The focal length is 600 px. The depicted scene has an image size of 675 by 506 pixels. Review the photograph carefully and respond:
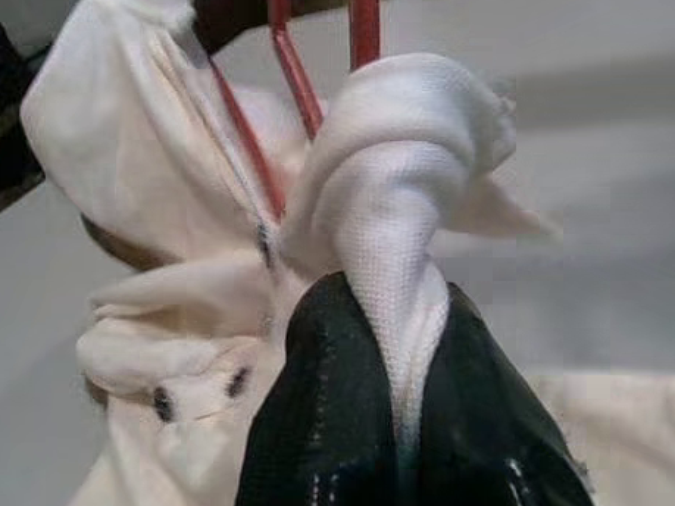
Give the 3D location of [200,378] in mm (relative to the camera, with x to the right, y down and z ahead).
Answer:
(-56, 51, 243)

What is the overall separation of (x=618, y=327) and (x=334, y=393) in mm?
214

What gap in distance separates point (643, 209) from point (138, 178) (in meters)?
0.233

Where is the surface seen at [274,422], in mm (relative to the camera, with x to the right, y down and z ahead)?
(-7, 18, 63)

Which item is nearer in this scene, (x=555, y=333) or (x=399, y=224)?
(x=399, y=224)

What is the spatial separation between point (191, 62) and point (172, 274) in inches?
3.36

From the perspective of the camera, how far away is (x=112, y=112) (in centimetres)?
22.1

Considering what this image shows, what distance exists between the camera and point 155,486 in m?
0.225

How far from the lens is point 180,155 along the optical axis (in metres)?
0.208

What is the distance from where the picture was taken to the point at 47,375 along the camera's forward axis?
0.361 m

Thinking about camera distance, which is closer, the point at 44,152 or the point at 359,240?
the point at 359,240

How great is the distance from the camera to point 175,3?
0.204m

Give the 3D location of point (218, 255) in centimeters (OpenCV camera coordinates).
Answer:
(-4.6, 0.1, 23.2)

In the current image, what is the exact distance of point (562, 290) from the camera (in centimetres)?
26.7

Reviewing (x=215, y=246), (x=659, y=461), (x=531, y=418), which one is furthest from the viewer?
(x=215, y=246)

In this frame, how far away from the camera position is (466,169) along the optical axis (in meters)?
0.084

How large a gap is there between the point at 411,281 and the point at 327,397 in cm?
1.9

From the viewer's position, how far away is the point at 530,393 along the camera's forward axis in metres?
0.066

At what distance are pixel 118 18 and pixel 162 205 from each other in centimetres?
6.8

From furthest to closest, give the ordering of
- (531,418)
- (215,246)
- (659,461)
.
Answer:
(215,246) → (659,461) → (531,418)

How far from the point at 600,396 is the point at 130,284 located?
19.4cm

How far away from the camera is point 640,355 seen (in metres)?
0.228

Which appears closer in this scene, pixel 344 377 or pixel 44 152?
pixel 344 377
